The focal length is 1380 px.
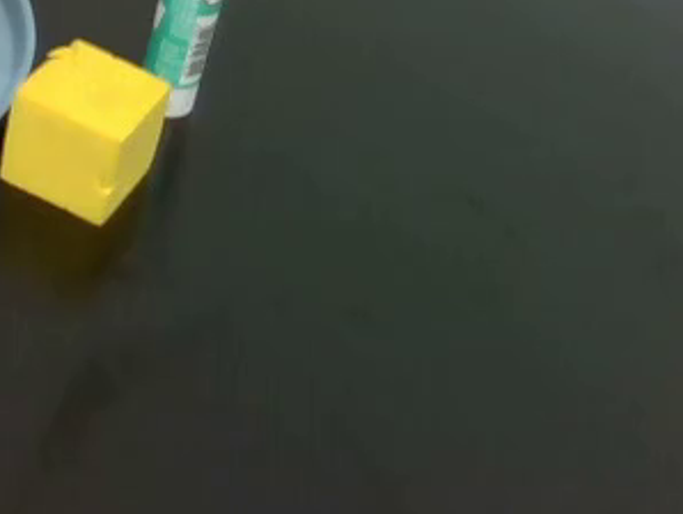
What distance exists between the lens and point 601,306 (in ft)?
1.41

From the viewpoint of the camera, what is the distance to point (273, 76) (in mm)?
457

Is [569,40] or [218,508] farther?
[569,40]

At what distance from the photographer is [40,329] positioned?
358 millimetres

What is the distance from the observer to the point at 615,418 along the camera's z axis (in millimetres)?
399

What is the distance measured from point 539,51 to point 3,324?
246mm

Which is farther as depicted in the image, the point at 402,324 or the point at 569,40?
the point at 569,40

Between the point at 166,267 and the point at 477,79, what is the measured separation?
0.522 feet

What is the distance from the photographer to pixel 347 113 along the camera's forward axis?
0.46 meters

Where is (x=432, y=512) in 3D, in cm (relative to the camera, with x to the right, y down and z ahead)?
(2.3, 6.5, 35.6)

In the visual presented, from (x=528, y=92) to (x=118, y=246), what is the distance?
0.589 feet

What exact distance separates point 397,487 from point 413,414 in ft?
0.08

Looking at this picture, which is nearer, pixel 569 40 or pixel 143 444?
pixel 143 444

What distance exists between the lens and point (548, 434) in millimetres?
387

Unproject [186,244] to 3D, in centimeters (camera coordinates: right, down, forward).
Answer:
(-4.4, -0.4, 39.3)

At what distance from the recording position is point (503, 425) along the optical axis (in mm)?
384

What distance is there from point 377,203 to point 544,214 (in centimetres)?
6.0

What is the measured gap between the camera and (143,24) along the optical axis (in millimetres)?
455

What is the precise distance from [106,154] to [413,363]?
10.3cm

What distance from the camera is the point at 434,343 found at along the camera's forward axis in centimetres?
39.7

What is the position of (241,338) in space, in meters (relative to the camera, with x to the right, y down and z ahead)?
(-0.027, 0.022, 0.376)
